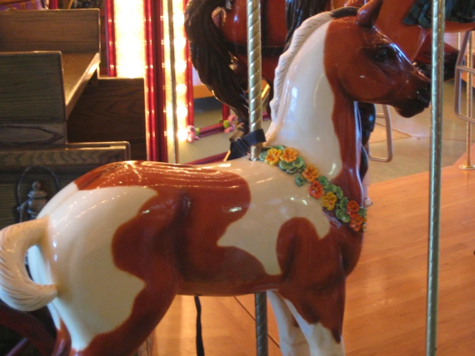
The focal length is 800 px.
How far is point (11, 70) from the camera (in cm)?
283.0
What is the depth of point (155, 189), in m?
2.30
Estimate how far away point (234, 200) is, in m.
2.36
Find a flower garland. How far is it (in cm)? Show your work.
Pixel: (317, 185)
Opposite edges: (264, 148), (366, 225)
Apparent size = sqrt((366 - 264)^2 + (225 - 148)^2) = 128 px
True size: about 39.0 cm
Distance = focal length * true size / apparent size = 800 * 39.0 / 128 = 243.8 cm
